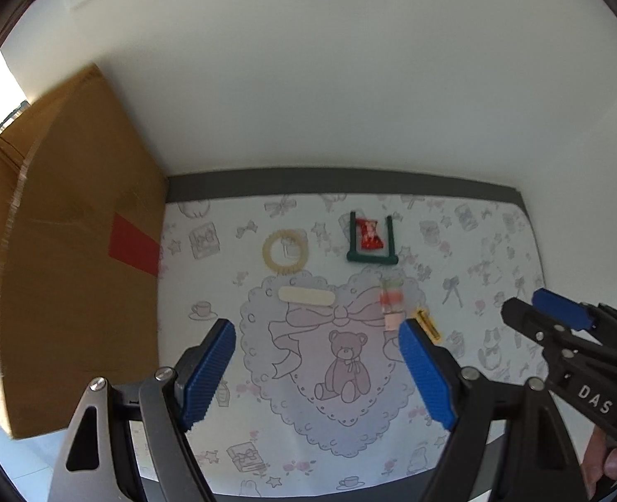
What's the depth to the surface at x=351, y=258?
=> 291 millimetres
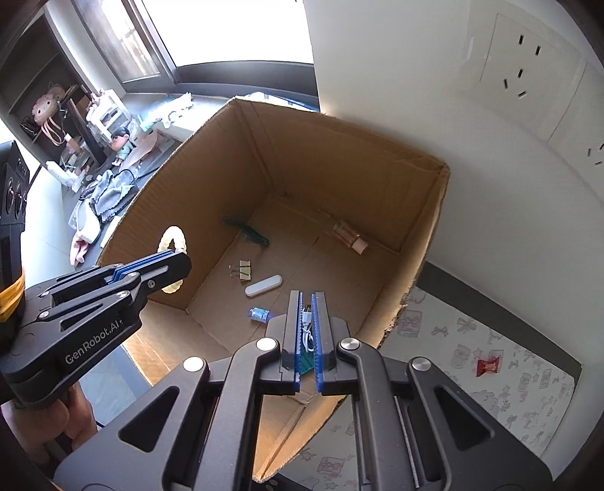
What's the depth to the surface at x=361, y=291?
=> 331 millimetres
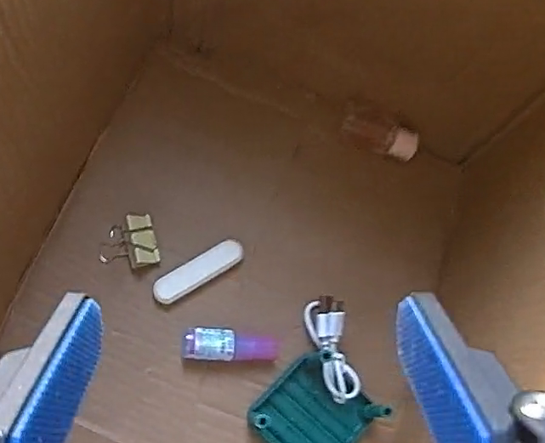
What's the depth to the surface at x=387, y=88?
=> 339 millimetres
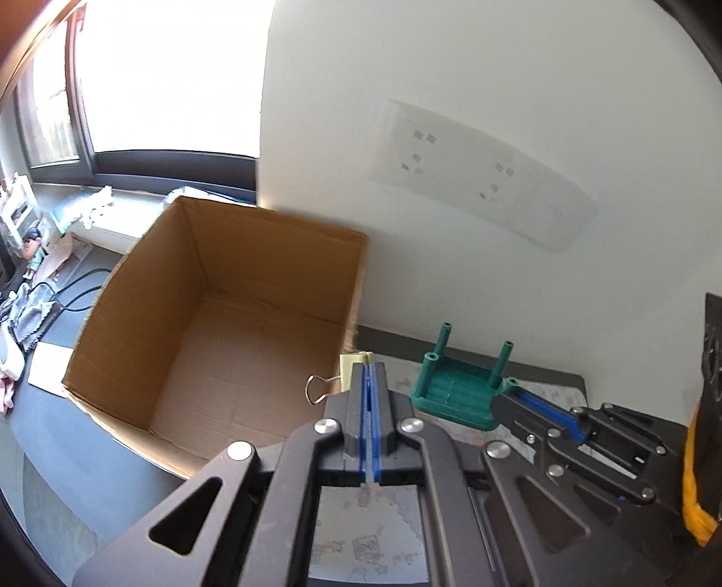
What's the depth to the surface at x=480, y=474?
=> 61 millimetres
